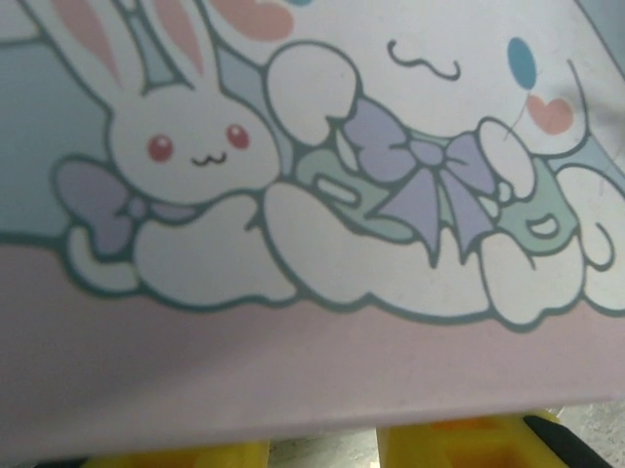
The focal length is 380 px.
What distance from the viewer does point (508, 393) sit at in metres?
0.045

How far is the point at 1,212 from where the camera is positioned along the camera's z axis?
0.035m

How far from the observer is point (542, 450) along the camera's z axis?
54 millimetres

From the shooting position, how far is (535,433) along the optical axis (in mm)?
59

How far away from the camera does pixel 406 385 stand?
0.042 metres

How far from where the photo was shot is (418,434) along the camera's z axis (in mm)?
58
